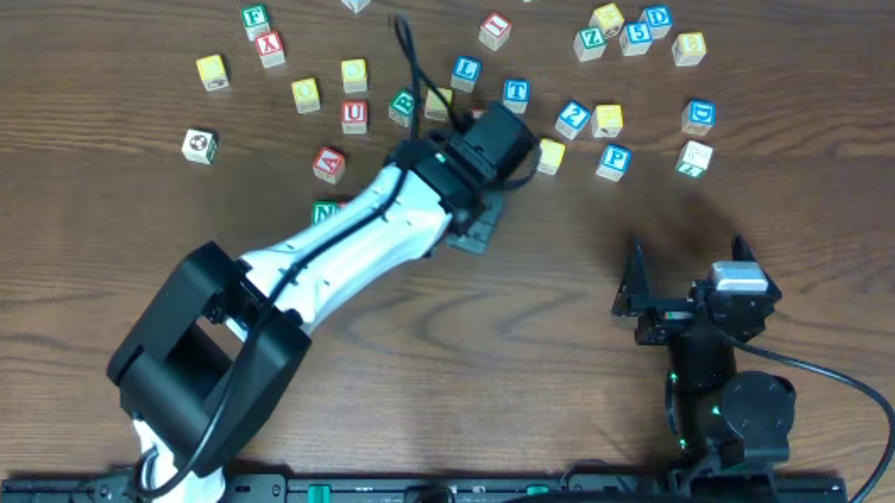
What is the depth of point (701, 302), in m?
0.700
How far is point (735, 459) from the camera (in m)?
0.603
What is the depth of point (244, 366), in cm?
44.5
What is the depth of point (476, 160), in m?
0.661
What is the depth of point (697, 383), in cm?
67.9
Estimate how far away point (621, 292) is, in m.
0.759
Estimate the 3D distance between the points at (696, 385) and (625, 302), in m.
0.092
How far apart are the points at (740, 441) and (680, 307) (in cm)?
13.7
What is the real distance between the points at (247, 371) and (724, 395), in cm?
37.9
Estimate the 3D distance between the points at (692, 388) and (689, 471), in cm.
7.1
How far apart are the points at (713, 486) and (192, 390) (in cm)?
44.4
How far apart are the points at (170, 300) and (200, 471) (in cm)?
10.4
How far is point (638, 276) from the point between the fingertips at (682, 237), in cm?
8.1
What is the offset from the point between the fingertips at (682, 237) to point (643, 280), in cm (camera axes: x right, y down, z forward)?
-5.4, 3.7, -4.8
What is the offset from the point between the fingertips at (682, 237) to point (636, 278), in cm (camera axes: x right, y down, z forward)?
-6.0, 3.5, -4.6
